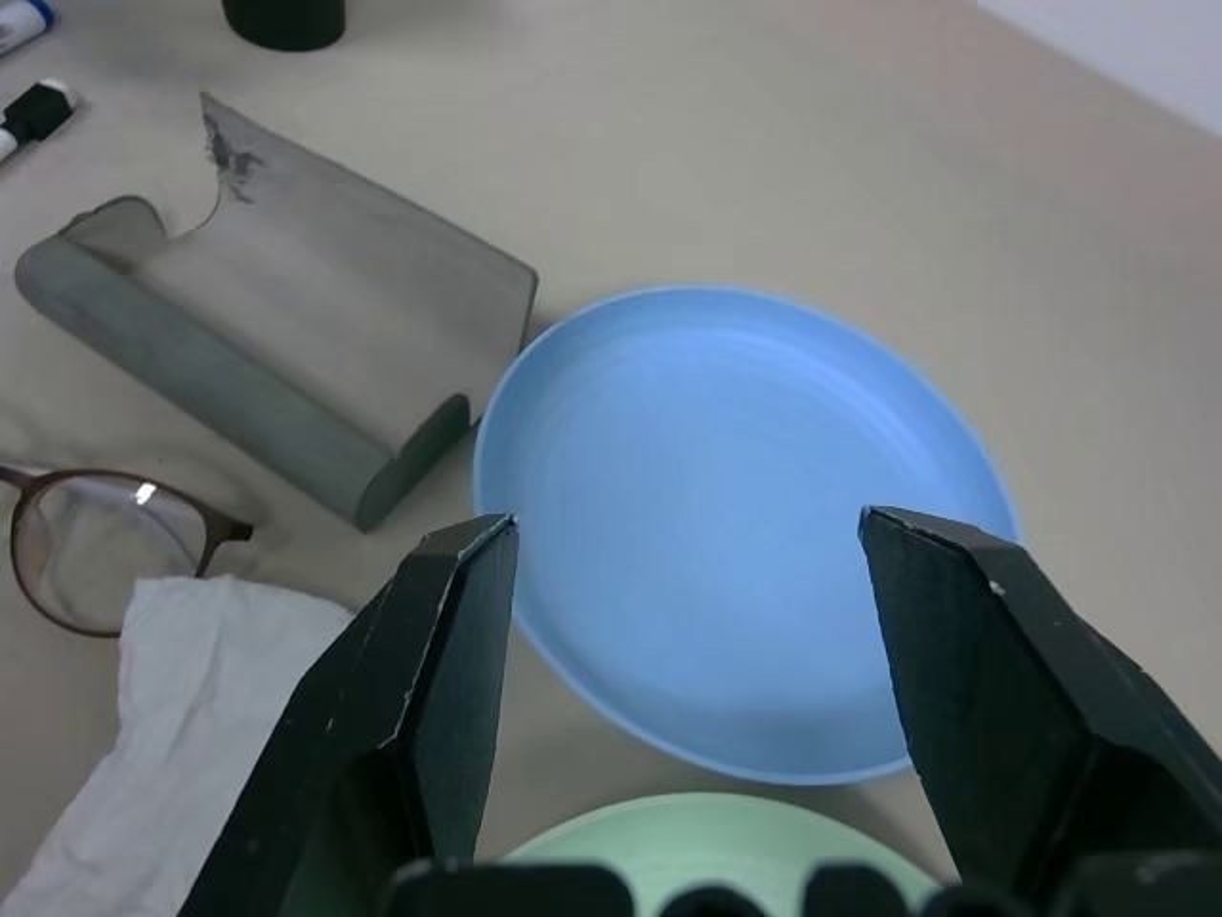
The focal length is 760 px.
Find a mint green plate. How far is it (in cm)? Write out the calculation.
Location: (676, 841)
Opposite edges: (510, 854), (896, 854)
Span in pixels = 896 − 510 = 386 px
Real span ≈ 10.2 cm
Depth = focal length × real span ÷ span in pixels = 760 × 10.2 ÷ 386 = 20.1 cm
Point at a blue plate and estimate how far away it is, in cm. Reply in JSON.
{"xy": [690, 444], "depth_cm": 28.0}
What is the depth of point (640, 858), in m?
0.191
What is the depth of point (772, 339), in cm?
30.6
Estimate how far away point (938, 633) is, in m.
0.081
